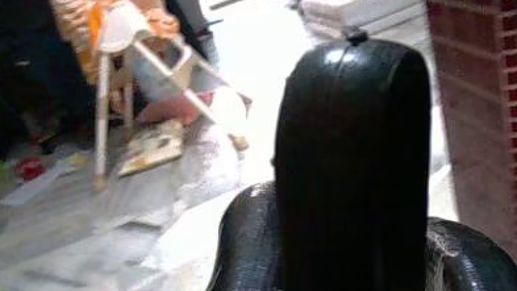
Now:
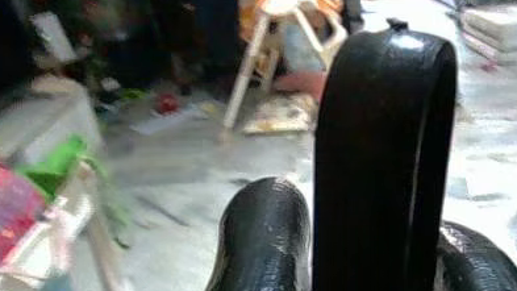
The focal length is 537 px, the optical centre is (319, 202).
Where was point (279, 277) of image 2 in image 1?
on the gripper
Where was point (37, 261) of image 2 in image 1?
out of view
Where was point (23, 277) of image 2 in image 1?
out of view
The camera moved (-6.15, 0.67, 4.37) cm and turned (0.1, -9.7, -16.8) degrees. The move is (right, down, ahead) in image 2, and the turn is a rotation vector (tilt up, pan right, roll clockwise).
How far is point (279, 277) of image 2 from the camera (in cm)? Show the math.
Same point in image 1: it moves with the camera, so can't triangulate
Depth by eye ≈ 6.8 cm
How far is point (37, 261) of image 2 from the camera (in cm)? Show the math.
Same point in image 1: out of view, so can't triangulate
Depth by eye ≈ 94.7 cm
